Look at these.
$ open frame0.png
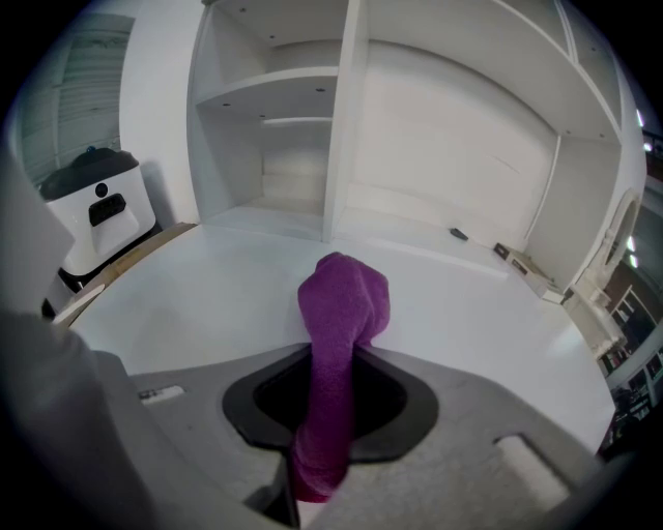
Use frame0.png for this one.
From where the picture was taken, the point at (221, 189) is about 285mm away.
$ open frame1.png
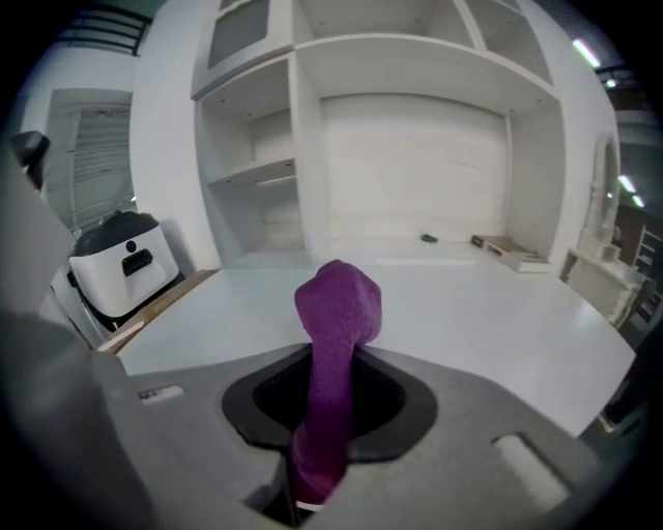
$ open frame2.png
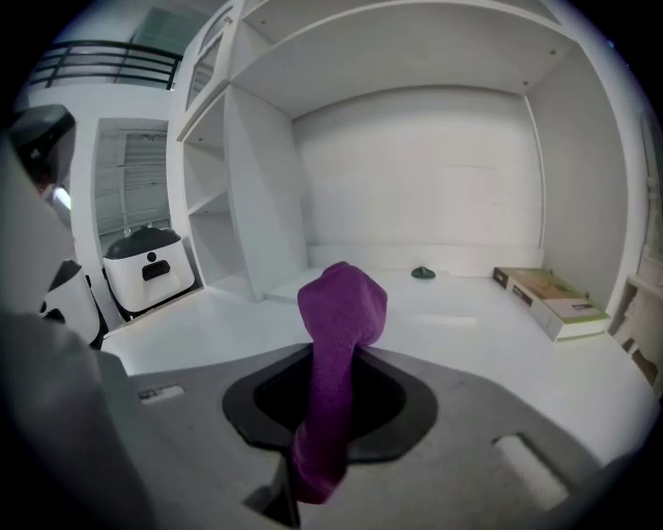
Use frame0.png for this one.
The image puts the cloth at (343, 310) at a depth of 102mm.
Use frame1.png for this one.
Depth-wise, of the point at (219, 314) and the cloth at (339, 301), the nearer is the cloth at (339, 301).
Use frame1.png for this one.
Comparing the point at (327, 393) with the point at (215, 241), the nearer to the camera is the point at (327, 393).
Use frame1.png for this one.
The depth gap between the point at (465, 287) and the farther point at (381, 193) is 230mm.
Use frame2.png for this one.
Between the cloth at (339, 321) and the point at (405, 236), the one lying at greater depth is the point at (405, 236).
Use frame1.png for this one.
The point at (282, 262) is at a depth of 386mm.
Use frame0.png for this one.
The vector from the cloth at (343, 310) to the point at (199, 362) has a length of 122mm.
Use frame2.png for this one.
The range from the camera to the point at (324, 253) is 465mm.
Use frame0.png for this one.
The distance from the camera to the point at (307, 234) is 256mm.
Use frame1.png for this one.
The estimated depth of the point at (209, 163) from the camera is 302mm.
